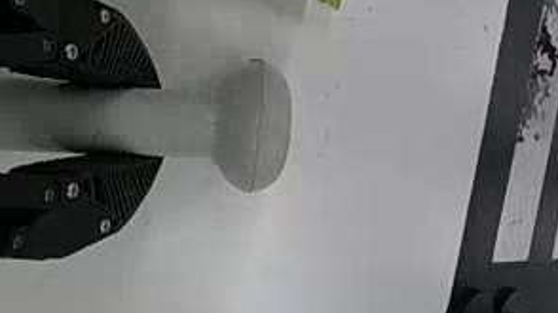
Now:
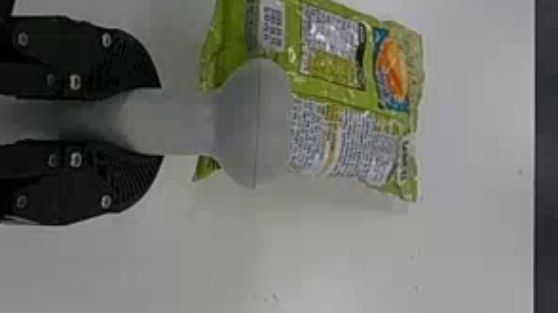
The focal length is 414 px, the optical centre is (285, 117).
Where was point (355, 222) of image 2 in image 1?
[242, 23]
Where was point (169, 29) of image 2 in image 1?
out of view
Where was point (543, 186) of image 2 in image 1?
[499, 110]
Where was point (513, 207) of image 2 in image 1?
[469, 66]
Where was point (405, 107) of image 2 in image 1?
out of view
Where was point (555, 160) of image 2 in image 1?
[515, 85]
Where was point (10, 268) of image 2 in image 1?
out of view
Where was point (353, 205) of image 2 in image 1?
out of view
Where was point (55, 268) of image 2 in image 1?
out of view
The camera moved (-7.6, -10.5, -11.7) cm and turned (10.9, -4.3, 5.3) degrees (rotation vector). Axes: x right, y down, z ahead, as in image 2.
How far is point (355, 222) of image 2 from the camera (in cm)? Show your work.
In image 1: (242, 23)
Lens distortion: small
With the camera's turn undone = (242, 23) rotated by (-10.9, 4.3, -5.3) degrees = (269, 106)
Shift in y = 106 − 222 = -116 px
Pixels from centre = 106 − 117 = -11 px
Depth = (focal length × move down − pixels from centre × move ahead) ÷ shift = (414 × (-10.5) − (-11) × (-11.7)) ÷ (-116) = (-4347 − 128.7) ÷ (-116) = -4475.7 ÷ (-116) = 38.6 cm
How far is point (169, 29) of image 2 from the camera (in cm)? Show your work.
In image 1: out of view, so can't triangulate
Estimated depth ≈ 31.1 cm
